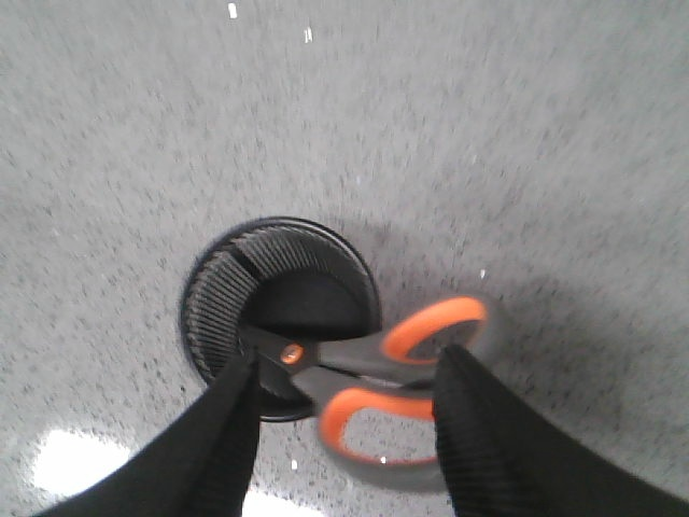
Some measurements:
Distance between the surface at (609, 54) and the surface at (59, 232) please
Answer:
Around 39.0 cm
How much distance separates the camera from the surface at (479, 367)?
Answer:
Around 10.1 cm
What distance separates the surface at (609, 54) from the camera?
Answer:
Around 36.7 cm
depth of the surface at (59, 232)
Answer:
Around 34.9 cm
How far away from the viewer does the surface at (276, 438) sit?
Answer:
Around 30.9 cm
